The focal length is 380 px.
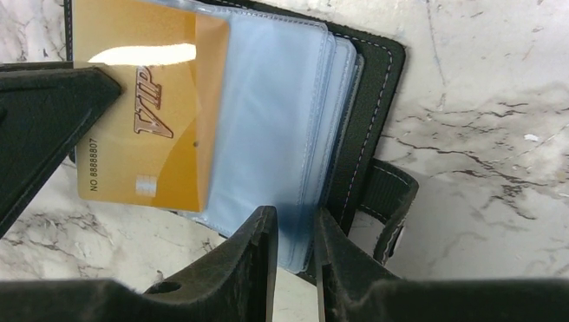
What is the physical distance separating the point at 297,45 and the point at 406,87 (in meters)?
0.039

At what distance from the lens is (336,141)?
135mm

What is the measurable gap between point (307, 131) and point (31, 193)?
0.340 ft

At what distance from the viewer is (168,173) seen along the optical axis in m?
0.164

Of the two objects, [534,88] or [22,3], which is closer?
[534,88]

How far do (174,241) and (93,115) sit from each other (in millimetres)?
83

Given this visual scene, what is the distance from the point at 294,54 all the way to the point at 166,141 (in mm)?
66

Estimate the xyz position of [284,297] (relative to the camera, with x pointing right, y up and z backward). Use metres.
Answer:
(0.000, -0.064, -0.177)

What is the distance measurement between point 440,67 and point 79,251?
0.242 meters

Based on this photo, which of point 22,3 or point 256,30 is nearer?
point 256,30

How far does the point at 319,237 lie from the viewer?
11.4 cm

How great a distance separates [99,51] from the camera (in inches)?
6.24

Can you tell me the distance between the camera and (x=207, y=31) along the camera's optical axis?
0.142 meters

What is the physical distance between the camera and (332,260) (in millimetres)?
89

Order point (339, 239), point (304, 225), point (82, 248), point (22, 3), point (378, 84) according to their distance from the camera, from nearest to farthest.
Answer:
point (339, 239), point (378, 84), point (304, 225), point (22, 3), point (82, 248)

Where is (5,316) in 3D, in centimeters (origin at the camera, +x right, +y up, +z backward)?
(-2.4, -1.3, -3.3)

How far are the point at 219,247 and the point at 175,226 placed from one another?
0.104 meters

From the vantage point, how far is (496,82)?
0.362 feet

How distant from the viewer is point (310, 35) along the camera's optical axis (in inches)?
4.95

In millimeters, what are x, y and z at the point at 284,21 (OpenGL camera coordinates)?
(0, 48, -130)

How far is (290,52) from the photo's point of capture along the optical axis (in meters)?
0.131

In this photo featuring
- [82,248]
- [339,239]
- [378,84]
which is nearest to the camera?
[339,239]
